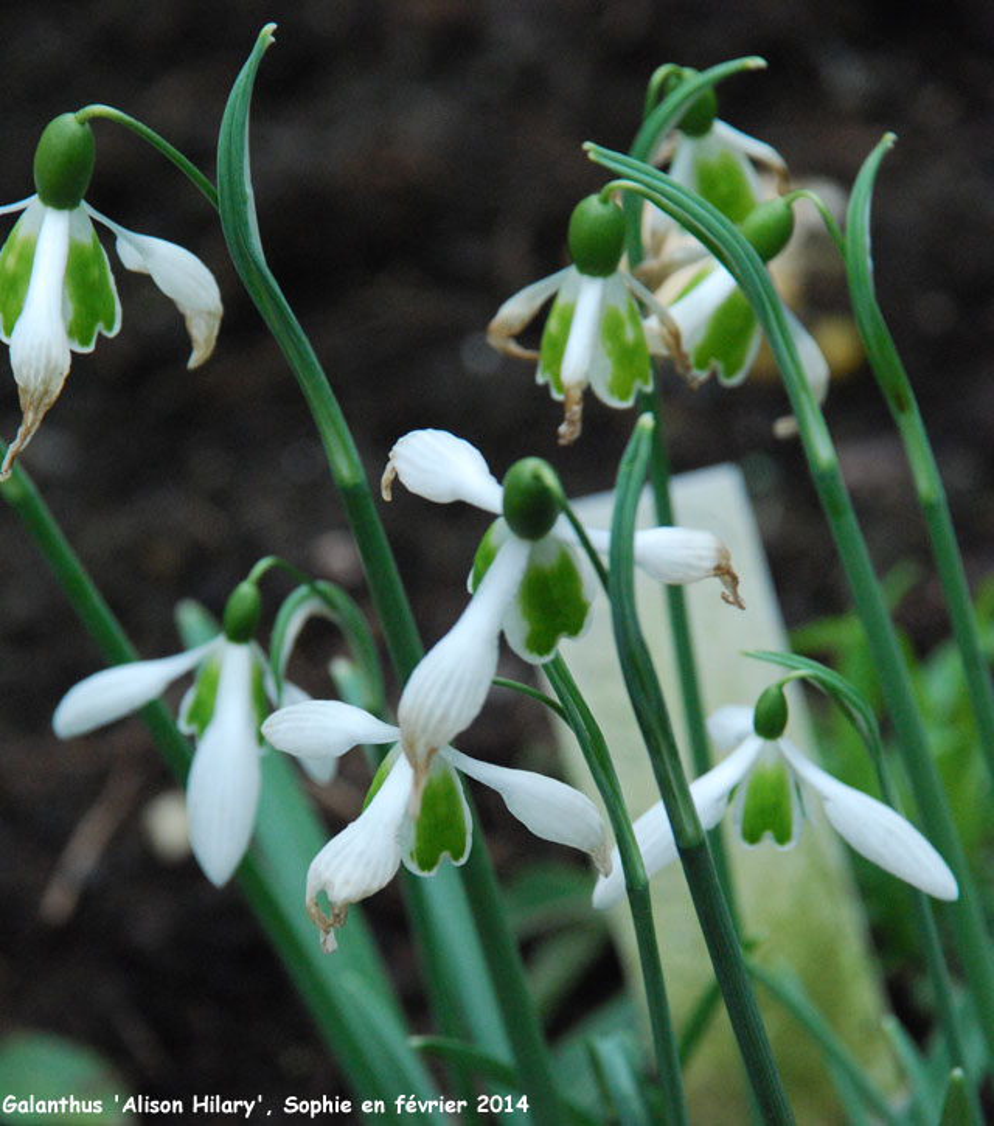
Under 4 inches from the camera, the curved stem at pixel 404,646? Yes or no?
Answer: No
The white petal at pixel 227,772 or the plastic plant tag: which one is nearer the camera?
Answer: The white petal
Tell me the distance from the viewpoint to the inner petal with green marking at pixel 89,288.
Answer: 7.6 inches
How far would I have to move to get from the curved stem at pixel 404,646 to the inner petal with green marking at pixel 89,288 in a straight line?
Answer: 2.0 inches
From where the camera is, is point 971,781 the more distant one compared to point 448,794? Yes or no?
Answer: Yes
